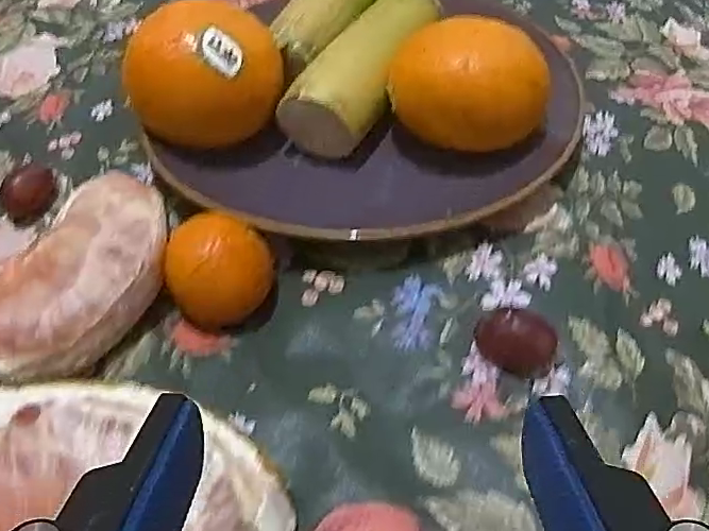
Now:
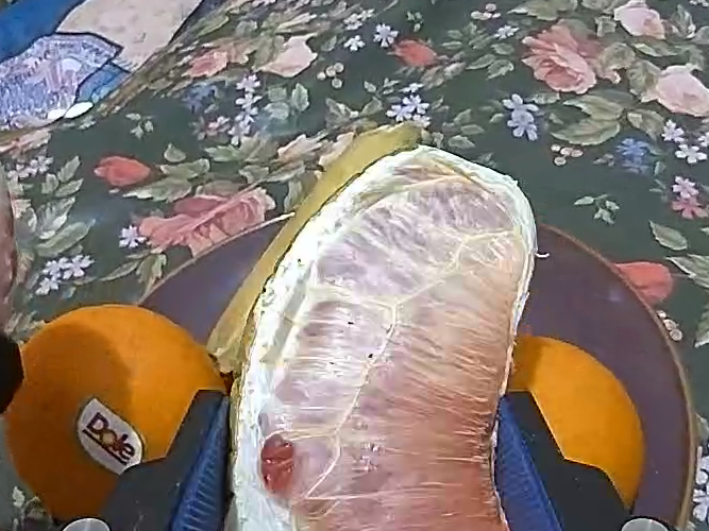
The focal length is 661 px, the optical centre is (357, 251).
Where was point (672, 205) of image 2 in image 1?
[571, 10]
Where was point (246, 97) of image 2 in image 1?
out of view
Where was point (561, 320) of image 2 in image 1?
hidden
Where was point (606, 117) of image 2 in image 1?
out of view
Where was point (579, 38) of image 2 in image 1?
out of view
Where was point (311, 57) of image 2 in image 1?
out of view
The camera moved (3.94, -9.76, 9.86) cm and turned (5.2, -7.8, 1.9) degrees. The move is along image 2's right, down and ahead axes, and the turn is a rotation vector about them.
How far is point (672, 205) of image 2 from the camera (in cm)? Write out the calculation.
Match in image 1: (571, 10)
Lens distortion: too large to triangulate
Estimated depth ~ 25.5 cm
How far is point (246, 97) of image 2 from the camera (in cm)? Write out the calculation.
Match in image 1: out of view, so can't triangulate
Estimated depth ~ 38.4 cm
